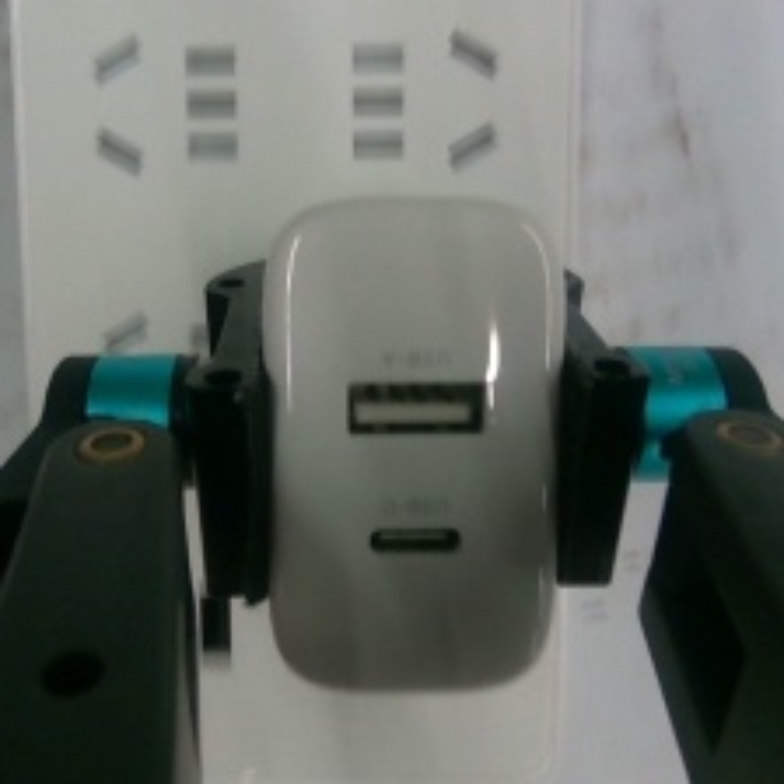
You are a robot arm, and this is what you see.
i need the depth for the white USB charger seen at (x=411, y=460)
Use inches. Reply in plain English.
Looking through the camera, the white USB charger seen at (x=411, y=460) is about 3.4 inches away.
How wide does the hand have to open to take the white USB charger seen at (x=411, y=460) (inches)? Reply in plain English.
The physical width of the white USB charger seen at (x=411, y=460) comes out to 1.2 inches.
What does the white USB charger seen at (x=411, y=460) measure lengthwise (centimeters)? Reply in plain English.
At full length, the white USB charger seen at (x=411, y=460) measures close to 5.8 centimeters.
